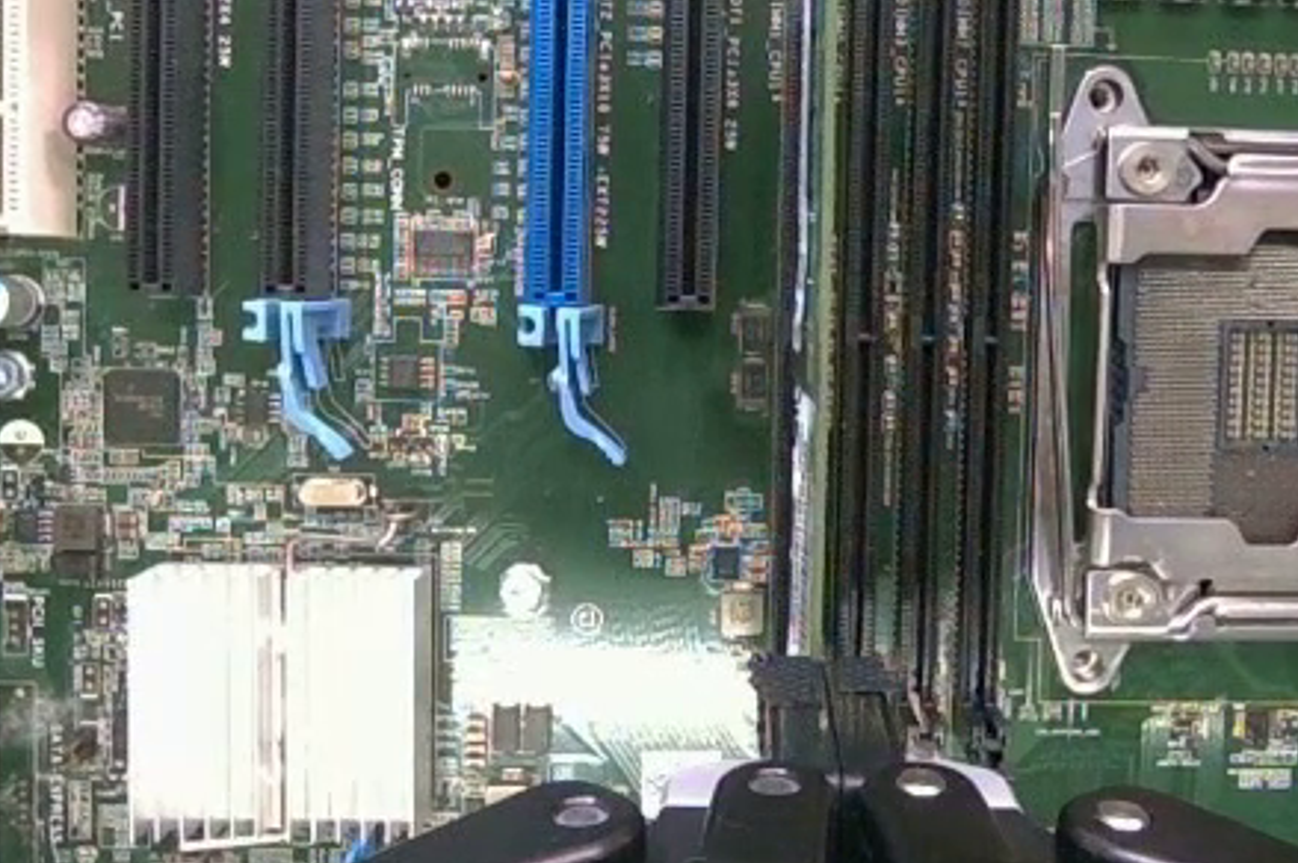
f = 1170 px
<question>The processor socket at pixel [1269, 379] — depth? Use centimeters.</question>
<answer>Approximately 19 cm.</answer>
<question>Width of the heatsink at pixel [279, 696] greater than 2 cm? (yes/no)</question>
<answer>Yes.</answer>
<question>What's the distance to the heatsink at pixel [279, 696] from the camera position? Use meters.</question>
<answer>Approximately 0.18 m.</answer>
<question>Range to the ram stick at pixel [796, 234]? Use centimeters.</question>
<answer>Approximately 19 cm.</answer>
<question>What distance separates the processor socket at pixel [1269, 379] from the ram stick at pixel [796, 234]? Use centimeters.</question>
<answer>Approximately 8 cm.</answer>
